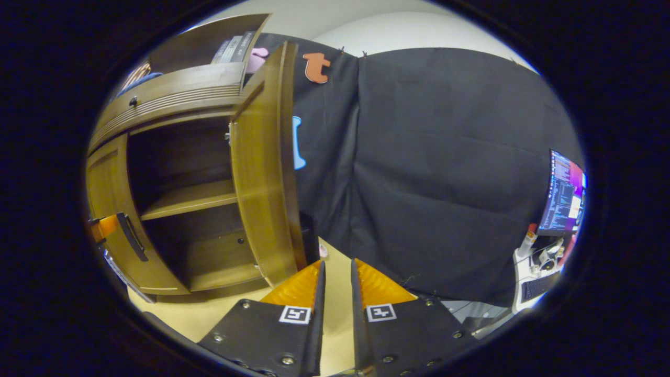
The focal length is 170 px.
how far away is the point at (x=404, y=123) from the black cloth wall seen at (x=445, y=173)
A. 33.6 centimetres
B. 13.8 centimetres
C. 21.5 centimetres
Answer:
A
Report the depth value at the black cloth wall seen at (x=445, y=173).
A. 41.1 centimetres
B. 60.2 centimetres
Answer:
B
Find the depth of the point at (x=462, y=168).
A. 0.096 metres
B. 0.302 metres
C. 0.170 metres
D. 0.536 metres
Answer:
D
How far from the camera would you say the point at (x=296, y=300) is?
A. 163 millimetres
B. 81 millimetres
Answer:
B
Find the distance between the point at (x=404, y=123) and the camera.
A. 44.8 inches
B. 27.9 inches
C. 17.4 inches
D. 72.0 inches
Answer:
B
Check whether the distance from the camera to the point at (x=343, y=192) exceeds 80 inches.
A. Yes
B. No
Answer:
B
